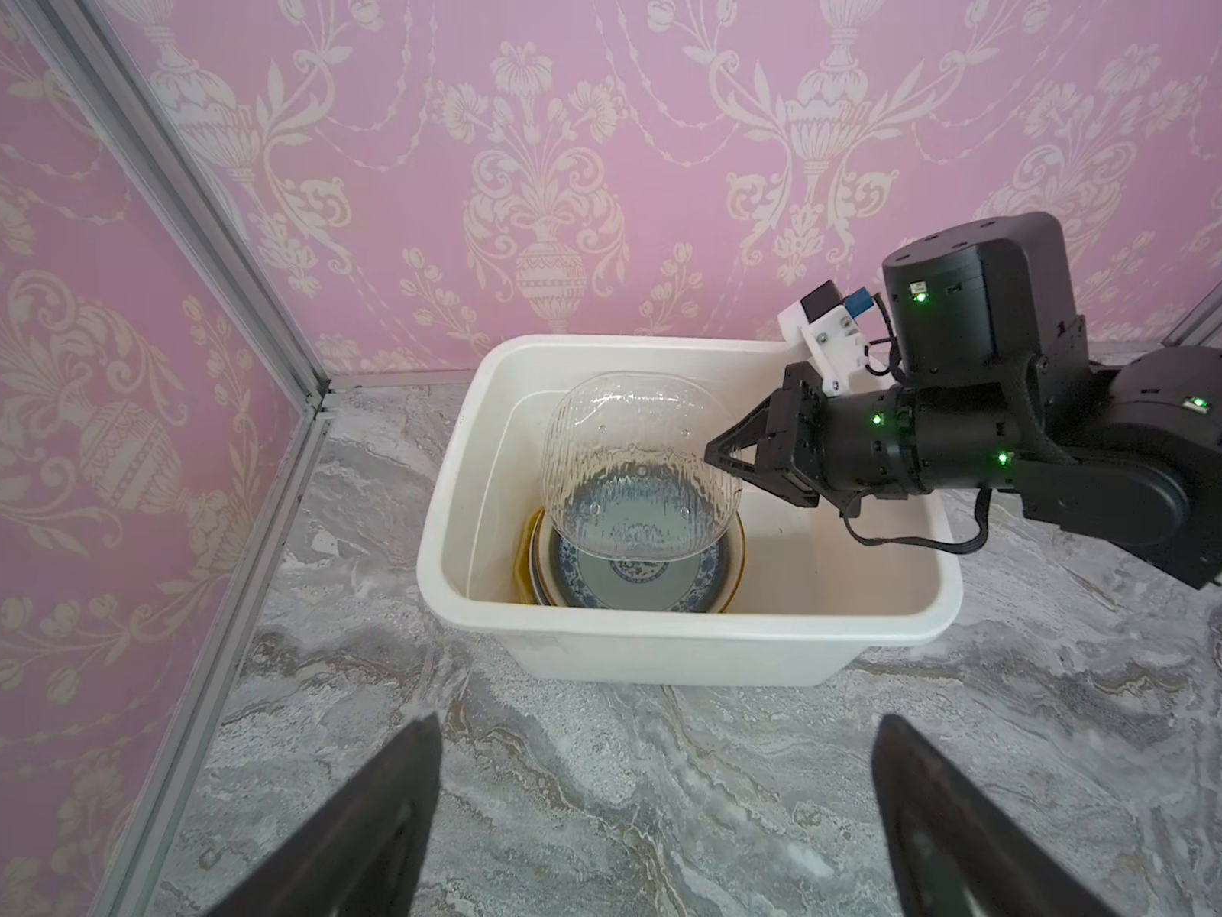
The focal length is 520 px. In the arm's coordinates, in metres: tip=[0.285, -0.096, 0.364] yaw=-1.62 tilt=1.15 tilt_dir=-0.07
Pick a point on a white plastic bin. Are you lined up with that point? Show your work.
White plastic bin: at (832, 597)
Going straight down, the gripper lands at: (631, 861)
Gap right in the image: about 0.179 m
Gap up in the image: about 0.178 m
Image right, in the arm's axes = (cos(yaw), sin(yaw)) = (cos(-1.62), sin(-1.62)) = (-0.049, -0.999)
Image up, in the arm's axes = (-sin(yaw), cos(yaw)) = (0.999, -0.049)
Move = gap right * image right + gap up * image up = 0.179 * (-0.049, -0.999) + 0.178 * (0.999, -0.049) = (0.169, -0.188) m
Goal = tip + move = (0.285, -0.096) + (0.169, -0.188) = (0.454, -0.284) m
Length of the move = sqrt(0.169^2 + (-0.188)^2) = 0.253 m
Lined up (within 0.02 m)? 0.253 >= 0.02, so no
